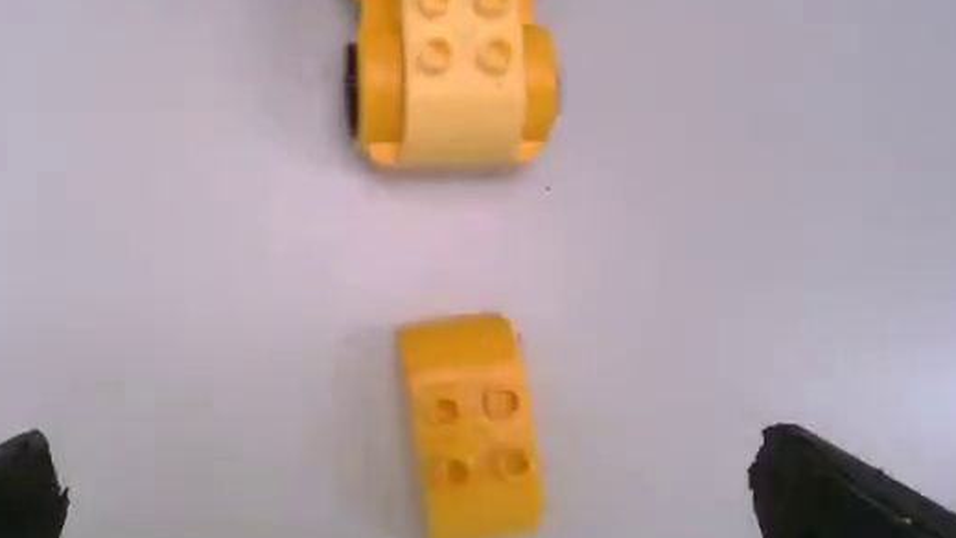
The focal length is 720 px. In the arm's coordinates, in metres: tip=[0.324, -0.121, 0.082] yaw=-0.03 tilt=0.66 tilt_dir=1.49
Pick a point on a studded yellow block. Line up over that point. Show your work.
Studded yellow block: pixel (461, 362)
Spot straight below the gripper: (395, 406)
Offset right in the picture ≈ 0.018 m
Offset up in the picture ≈ 0.013 m
Picture right, in the arm's axes = (cos(yaw), sin(yaw)) = (cos(-0.03), sin(-0.03)) = (1.000, -0.030)
Picture up, in the arm's axes = (-sin(yaw), cos(yaw)) = (0.030, 1.000)
Move = offset right × picture right + offset up × picture up = 0.018 × (1.000, -0.030) + 0.013 × (0.030, 1.000) = (0.018, 0.012) m
Target = tip + move = (0.324, -0.121) + (0.018, 0.012) = (0.342, -0.109) m
Length of the move = √(0.018² + 0.012²) = 0.022 m
Lined up already (within 0.02 m)? 0.022 ≥ 0.02, so no
